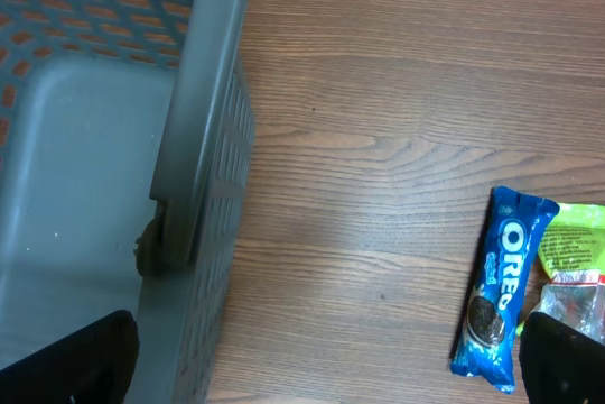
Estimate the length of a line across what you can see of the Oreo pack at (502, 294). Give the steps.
Physical size ≈ 18.7 cm
Edge pixels: (482, 375), (527, 195)
Apparent size = √((527 - 482)² + (375 - 195)²) = 186 px
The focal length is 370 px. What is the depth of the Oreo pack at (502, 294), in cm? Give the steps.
Distance = focal length × physical size / apparent size = 370 × 18.7 / 186 = 37.2 cm
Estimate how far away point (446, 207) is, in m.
0.39
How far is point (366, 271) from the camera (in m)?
0.39
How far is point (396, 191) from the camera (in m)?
0.39
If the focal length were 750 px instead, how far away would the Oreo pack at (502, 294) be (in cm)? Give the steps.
Distance = focal length × physical size / apparent size = 750 × 18.7 / 186 = 75.4 cm
